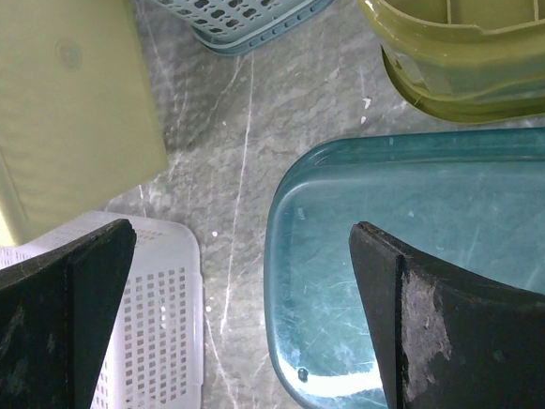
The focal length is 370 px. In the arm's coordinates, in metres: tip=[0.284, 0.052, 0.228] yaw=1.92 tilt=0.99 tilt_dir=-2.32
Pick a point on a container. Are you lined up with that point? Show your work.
Container: at (151, 371)
Spot straight below the gripper: (388, 192)
Offset right in the picture ≈ -0.242 m
Offset up in the picture ≈ -0.213 m
Picture right, in the arm's axes = (cos(yaw), sin(yaw)) = (cos(1.92), sin(1.92)) = (-0.342, 0.940)
Picture up, in the arm's axes = (-sin(yaw), cos(yaw)) = (-0.940, -0.342)
Move = offset right · picture right + offset up · picture up = -0.242 · (-0.342, 0.940) + (-0.213) · (-0.940, -0.342) = (0.283, -0.155) m
Target = tip + move = (0.284, 0.052) + (0.283, -0.155) = (0.567, -0.103) m
Distance to move = √(0.283² + (-0.155)²) = 0.323 m
Lined up (within 0.02 m)? 0.323 ≥ 0.02, so no
